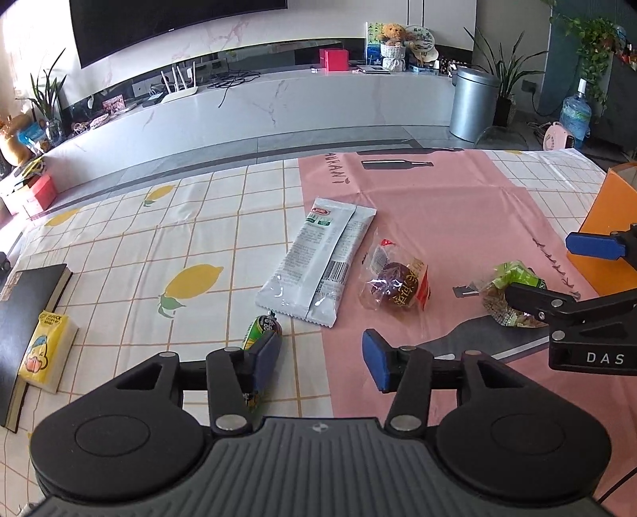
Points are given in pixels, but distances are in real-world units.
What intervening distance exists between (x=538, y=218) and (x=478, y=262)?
0.137m

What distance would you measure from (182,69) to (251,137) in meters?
0.589

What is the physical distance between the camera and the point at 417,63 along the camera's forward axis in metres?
1.357

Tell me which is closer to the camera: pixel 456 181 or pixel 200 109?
pixel 456 181

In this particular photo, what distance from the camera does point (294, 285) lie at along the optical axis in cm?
22.6

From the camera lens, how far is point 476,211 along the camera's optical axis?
0.292 metres

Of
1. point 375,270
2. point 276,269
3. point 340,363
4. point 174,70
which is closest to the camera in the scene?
point 340,363

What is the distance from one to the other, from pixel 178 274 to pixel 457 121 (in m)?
1.648

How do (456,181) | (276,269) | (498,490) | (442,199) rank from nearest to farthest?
(498,490), (276,269), (442,199), (456,181)

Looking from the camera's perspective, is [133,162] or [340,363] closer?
[340,363]

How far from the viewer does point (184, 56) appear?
1210 mm

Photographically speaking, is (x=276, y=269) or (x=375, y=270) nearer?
(x=375, y=270)

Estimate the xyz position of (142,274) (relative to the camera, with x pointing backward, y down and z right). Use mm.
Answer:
(-254, 9, -173)

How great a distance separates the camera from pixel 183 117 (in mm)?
1260

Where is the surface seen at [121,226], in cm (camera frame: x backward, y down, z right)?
(-31.1, -4.8, -24.9)

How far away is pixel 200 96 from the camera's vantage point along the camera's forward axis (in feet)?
3.958

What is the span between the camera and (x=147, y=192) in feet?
1.195

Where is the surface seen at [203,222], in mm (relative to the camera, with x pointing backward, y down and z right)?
(-299, -46, -124)

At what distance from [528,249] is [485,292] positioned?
0.120m

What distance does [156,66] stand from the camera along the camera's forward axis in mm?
1204

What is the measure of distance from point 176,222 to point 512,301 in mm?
324

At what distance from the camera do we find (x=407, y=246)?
0.857 ft

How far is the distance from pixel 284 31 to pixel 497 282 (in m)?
1.678
